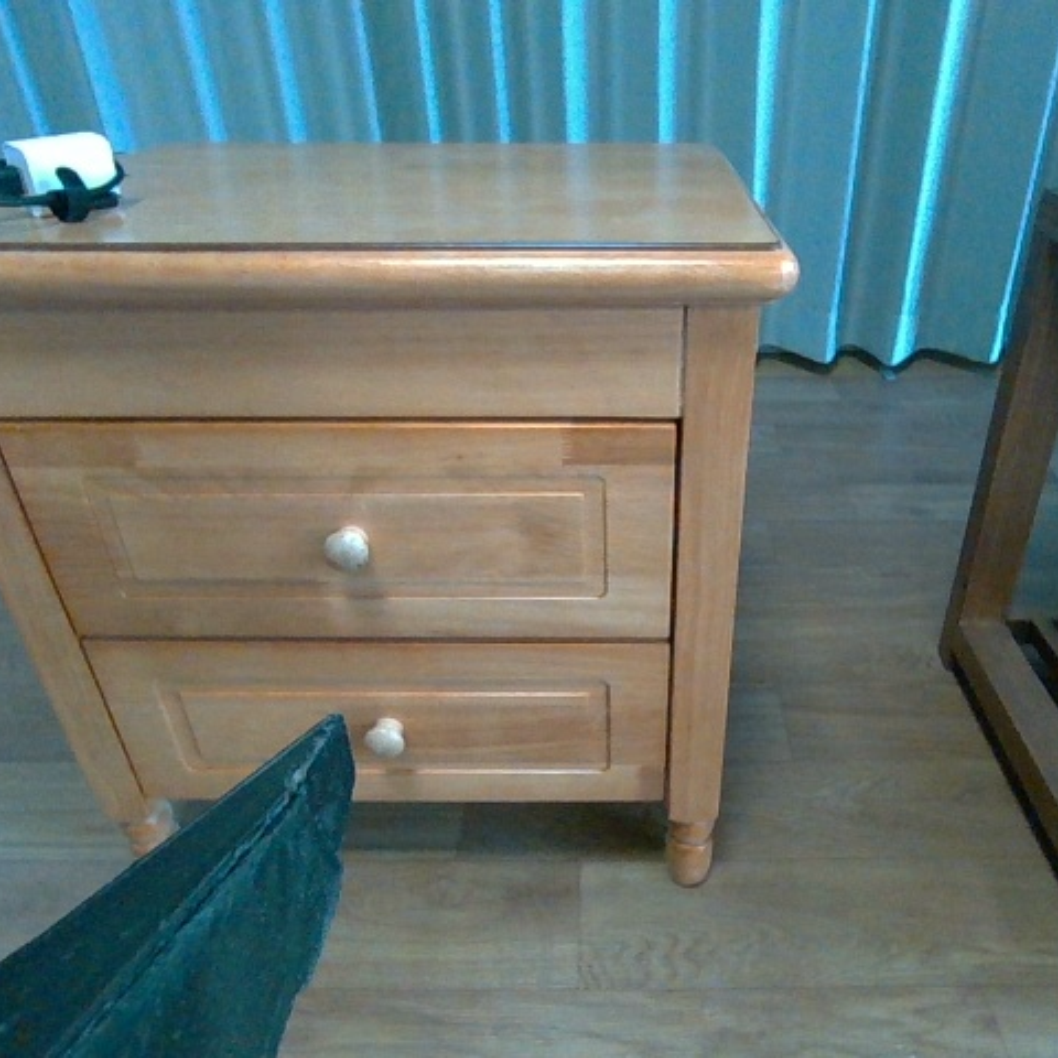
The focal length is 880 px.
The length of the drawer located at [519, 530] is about fourteen inches.
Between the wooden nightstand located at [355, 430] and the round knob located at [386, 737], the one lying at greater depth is the round knob.
